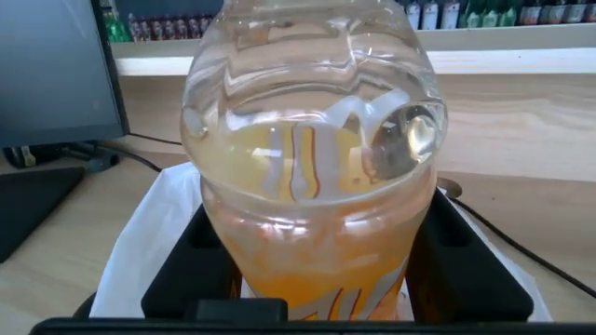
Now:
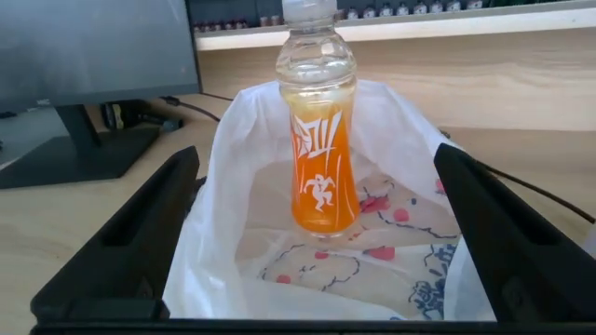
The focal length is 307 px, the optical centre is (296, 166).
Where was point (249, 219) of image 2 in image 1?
out of view
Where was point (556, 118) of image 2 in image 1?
[592, 167]
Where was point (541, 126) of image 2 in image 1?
[572, 175]
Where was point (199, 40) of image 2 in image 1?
[123, 61]
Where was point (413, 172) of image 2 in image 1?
hidden
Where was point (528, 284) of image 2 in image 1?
on the gripper
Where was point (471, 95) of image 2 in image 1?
[487, 136]
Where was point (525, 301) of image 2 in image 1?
on the gripper
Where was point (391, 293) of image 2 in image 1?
out of view
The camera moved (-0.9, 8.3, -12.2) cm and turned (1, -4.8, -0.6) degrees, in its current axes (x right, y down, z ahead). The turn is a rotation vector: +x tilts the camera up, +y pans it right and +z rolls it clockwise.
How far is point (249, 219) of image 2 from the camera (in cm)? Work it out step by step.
Match in image 1: out of view, so can't triangulate
Depth ≈ 31.7 cm
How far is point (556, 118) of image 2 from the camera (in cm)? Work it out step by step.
Match in image 1: (592, 167)
Lens distortion: small
Corrected for the turn = (592, 167) rotated by (-1, 4.8, 0.6) degrees = (646, 176)
Parallax in x = 646 - 556 = 90 px
Pixels from centre = 646 - 296 = 350 px
Depth = (focal length · move right - pixels from centre · move ahead) / parallax = (307 · (-0.9) - 350 · (-12.2)) / 90 = (-276.3 - (-4270)) / 90 = 3993.7 / 90 = 44.4 cm
